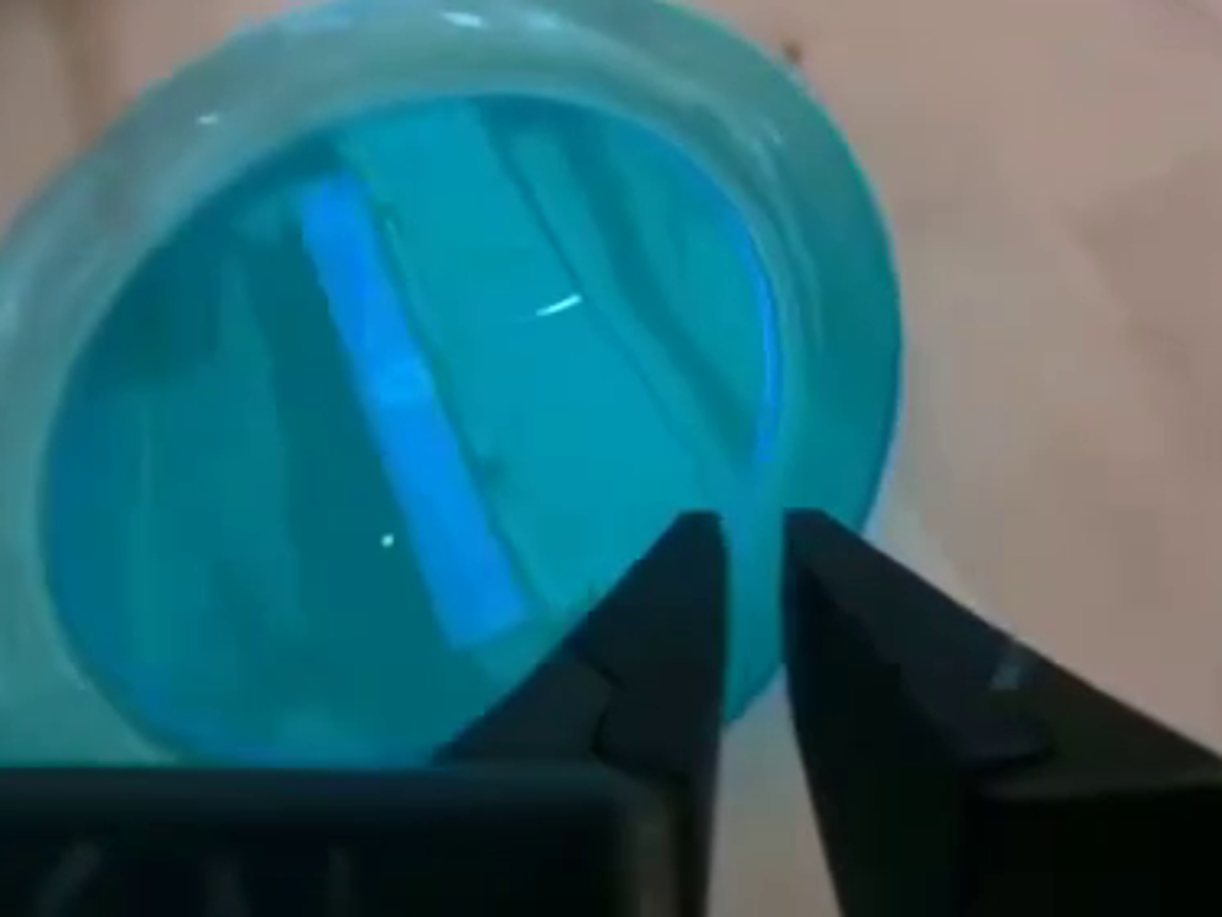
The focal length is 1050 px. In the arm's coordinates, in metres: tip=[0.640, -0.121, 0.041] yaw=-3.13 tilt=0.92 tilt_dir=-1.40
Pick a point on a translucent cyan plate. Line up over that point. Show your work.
Translucent cyan plate: pixel (414, 365)
Where the gripper would land: (781, 645)
Gap right in the picture ≈ -0.052 m
Gap up in the picture ≈ 0.045 m
Picture right, in the arm's axes = (cos(yaw), sin(yaw)) = (cos(-3.13), sin(-3.13)) = (-1.000, -0.012)
Picture up, in the arm's axes = (-sin(yaw), cos(yaw)) = (0.012, -1.000)
Move = gap right × picture right + gap up × picture up = -0.052 × (-1.000, -0.012) + 0.045 × (0.012, -1.000) = (0.053, -0.044) m
New position = tip + move = (0.640, -0.121) + (0.053, -0.044) = (0.693, -0.165) m
Distance to move = √(0.053² + (-0.044)²) = 0.069 m
Already lined up (within 0.02 m)? 0.069 ≥ 0.02, so no
